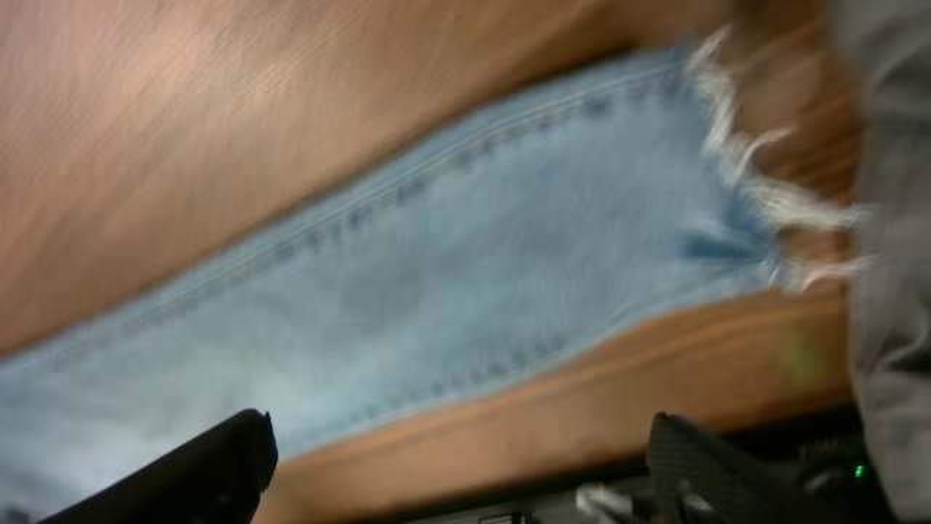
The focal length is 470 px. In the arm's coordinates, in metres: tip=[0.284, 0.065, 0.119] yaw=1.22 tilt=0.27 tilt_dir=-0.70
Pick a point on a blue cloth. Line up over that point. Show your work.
Blue cloth: at (554, 224)
Spot straight below the gripper: (494, 146)
Gap right in the image ≈ 0.030 m
Gap up in the image ≈ -0.037 m
Image right, in the arm's axes = (cos(yaw), sin(yaw)) = (cos(1.22), sin(1.22)) = (0.344, 0.939)
Image up, in the arm's axes = (-sin(yaw), cos(yaw)) = (-0.939, 0.344)
Move = gap right × image right + gap up × image up = 0.030 × (0.344, 0.939) + (-0.037) × (-0.939, 0.344) = (0.045, 0.015) m
New position = tip + move = (0.284, 0.065) + (0.045, 0.015) = (0.329, 0.080) m
Distance to move = √(0.045² + 0.015²) = 0.047 m
Lined up before the move (within 0.02 m)? 0.047 ≥ 0.02, so no
